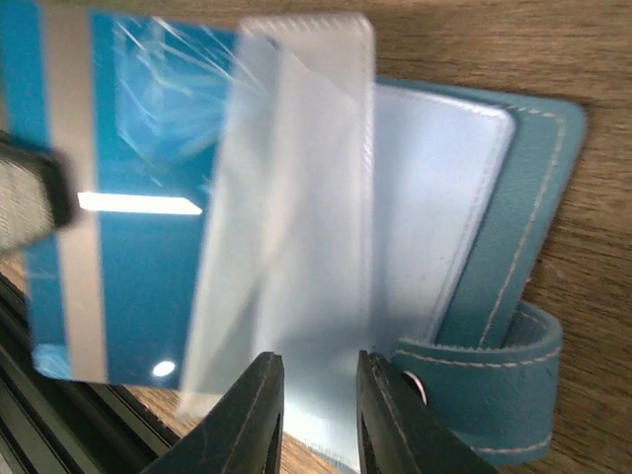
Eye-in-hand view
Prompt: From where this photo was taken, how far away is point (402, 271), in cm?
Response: 9.1 centimeters

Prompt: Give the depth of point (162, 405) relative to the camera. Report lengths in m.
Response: 0.152 meters

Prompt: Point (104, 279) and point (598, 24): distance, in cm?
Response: 12.1 centimeters

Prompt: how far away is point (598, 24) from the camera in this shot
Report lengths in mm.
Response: 78 millimeters

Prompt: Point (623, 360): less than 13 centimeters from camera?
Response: yes

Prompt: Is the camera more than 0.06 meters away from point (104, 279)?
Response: yes

